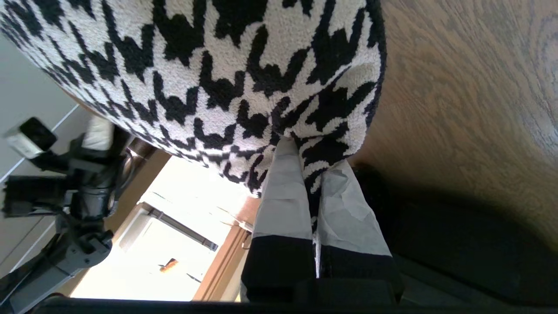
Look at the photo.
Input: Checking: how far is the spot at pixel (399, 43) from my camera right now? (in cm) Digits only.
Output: 31.5
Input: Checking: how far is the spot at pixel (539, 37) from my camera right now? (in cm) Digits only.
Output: 25.3
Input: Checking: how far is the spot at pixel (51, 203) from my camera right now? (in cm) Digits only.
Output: 37.3
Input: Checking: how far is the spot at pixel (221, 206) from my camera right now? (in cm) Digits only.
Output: 136.2
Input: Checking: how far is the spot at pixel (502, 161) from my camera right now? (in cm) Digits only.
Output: 39.2
